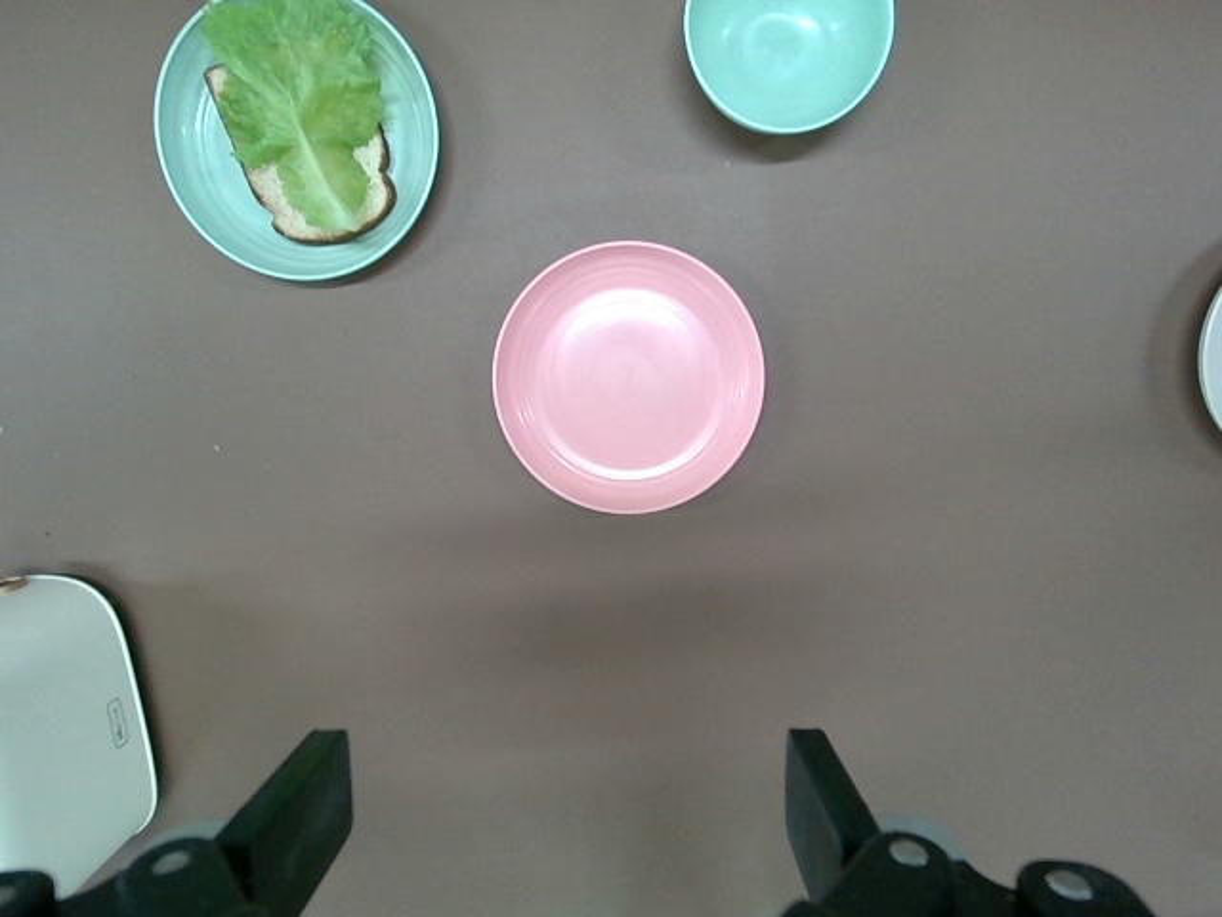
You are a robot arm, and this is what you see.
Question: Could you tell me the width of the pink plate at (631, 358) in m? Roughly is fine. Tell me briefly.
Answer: The real-world width of the pink plate at (631, 358) is close to 0.20 metres.

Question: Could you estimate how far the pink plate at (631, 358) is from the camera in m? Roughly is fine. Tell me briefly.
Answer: The pink plate at (631, 358) is at a depth of 0.56 metres.

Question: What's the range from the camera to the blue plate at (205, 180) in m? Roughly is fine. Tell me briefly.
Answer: The depth of the blue plate at (205, 180) is 0.53 metres.

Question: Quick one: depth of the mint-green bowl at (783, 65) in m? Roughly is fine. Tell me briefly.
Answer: The mint-green bowl at (783, 65) has a depth from the camera of 0.52 metres.

